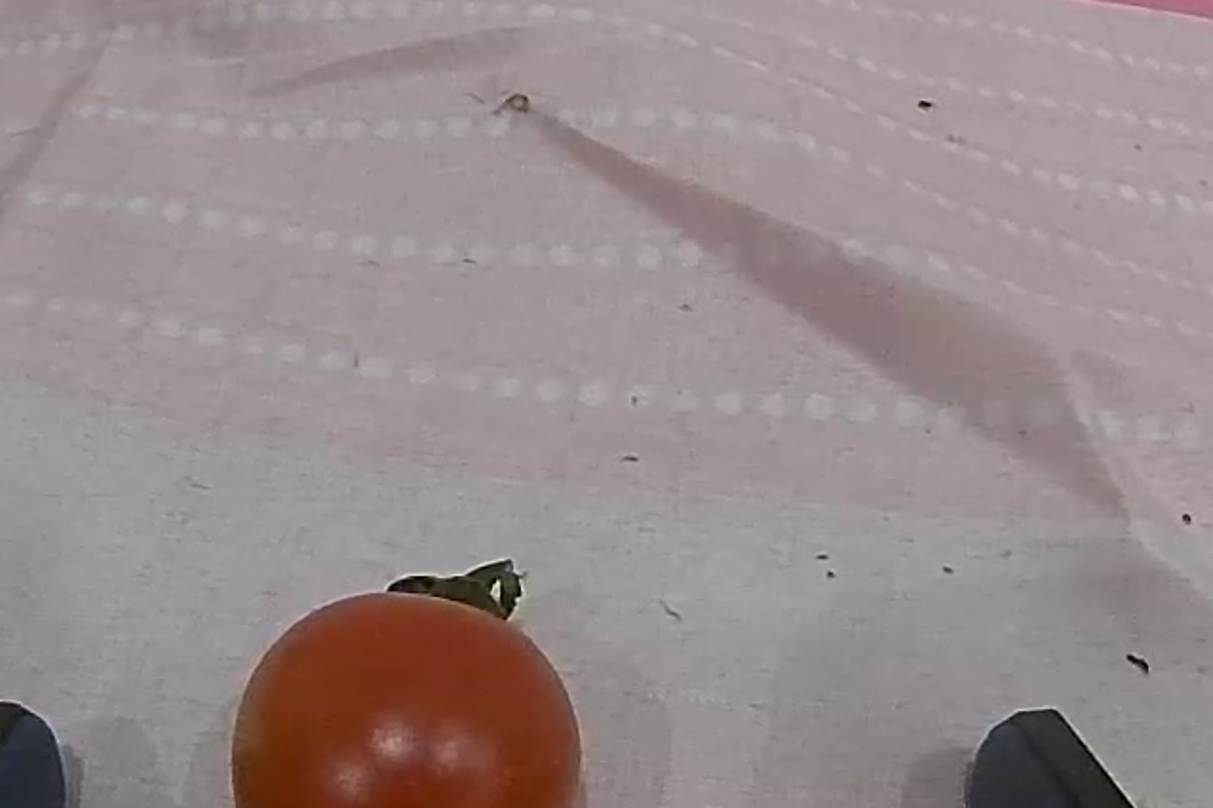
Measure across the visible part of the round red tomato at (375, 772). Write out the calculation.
Real size ≈ 3.0 cm
Edge pixels: (234, 806), (578, 725)
Size in pixels = √((578 - 234)² + (806 - 725)²) = 353 px
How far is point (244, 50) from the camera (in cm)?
17.0
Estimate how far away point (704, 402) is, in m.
0.134
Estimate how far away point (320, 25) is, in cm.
17.0
